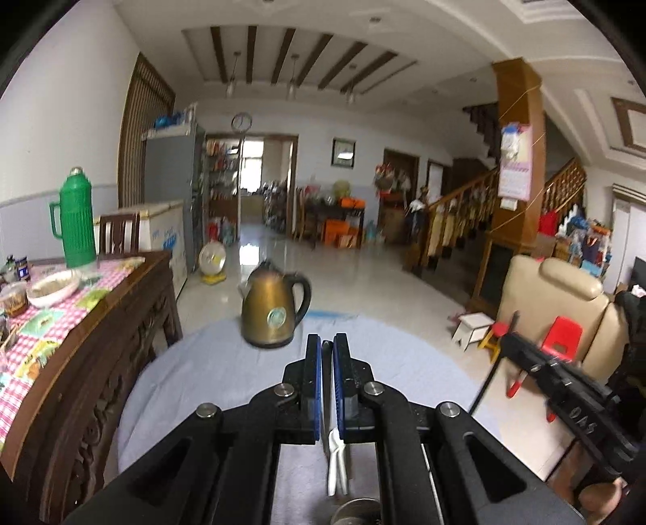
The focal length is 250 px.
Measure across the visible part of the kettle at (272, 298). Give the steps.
Actual span ≈ 22.6 cm
Edges: (252, 345), (284, 273)
Span in pixels = sqrt((284 - 252)^2 + (345 - 273)^2) = 79 px
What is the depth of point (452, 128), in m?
4.344
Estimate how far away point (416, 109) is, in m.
3.918
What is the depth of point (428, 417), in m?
0.068
